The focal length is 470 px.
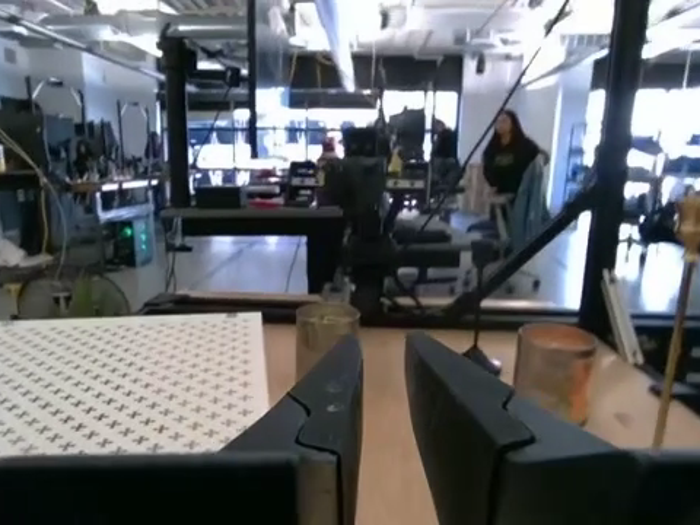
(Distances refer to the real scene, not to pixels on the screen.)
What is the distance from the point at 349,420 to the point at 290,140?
14.457 feet

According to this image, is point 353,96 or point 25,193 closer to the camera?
point 25,193

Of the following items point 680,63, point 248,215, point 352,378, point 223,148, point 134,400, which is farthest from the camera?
point 680,63

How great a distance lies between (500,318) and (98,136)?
4801 millimetres

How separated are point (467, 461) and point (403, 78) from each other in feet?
15.965

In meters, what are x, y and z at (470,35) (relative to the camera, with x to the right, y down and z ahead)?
(1.121, -2.118, 4.441)

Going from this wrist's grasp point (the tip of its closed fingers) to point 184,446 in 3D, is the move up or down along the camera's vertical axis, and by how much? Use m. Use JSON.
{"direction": "down", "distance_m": 0.065}

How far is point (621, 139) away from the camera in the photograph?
704mm

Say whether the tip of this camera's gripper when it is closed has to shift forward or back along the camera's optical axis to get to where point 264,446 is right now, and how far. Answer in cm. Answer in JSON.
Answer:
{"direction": "back", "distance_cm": 5.1}

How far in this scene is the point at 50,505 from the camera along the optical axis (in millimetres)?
35

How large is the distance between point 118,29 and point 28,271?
2396mm

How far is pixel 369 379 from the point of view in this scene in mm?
590

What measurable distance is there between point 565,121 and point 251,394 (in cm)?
466.7

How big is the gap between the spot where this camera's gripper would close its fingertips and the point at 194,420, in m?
0.162

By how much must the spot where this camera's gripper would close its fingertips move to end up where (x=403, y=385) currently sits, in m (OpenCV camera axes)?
(0.058, 0.130, 0.465)

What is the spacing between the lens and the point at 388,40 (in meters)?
4.440

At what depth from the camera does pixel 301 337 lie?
1.807 ft

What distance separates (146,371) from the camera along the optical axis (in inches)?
11.34

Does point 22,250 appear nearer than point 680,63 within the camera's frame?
Yes

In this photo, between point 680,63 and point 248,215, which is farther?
point 680,63

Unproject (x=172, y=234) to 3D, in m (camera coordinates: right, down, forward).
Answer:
(-0.450, -0.072, 1.183)

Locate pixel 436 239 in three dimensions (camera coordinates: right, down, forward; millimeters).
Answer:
(219, -57, 1208)

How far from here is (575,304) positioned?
853mm

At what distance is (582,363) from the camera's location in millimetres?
475

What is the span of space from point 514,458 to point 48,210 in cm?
444.2

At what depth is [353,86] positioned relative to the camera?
4.437 meters

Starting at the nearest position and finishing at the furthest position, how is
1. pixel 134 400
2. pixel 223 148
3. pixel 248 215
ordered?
1. pixel 134 400
2. pixel 248 215
3. pixel 223 148
